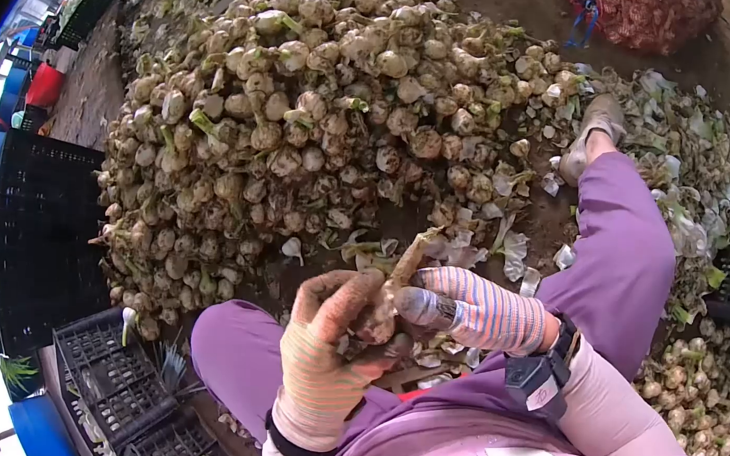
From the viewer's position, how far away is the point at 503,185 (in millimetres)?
550

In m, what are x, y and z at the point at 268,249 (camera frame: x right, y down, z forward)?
(-0.215, 0.042, 0.685)

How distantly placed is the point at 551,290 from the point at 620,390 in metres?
0.150

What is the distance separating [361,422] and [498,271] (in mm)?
384

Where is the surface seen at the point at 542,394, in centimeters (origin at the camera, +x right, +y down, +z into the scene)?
(12.6, 12.2, 18.5)

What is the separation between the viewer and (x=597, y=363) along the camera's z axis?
0.208m

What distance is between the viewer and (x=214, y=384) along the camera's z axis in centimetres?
37.7

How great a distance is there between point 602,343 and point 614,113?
0.529 m

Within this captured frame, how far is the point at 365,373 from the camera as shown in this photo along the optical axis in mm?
222

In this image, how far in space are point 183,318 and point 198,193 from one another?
32.2cm

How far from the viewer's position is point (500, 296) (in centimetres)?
21.9

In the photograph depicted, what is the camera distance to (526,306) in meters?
0.222

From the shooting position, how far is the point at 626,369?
21.0 cm

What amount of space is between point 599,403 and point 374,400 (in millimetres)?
288

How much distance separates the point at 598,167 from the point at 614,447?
40.8 centimetres

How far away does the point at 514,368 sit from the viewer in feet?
0.660

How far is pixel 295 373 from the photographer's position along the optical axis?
0.207 metres

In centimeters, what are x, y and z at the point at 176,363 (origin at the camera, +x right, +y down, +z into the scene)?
(-46.9, 29.6, 62.0)
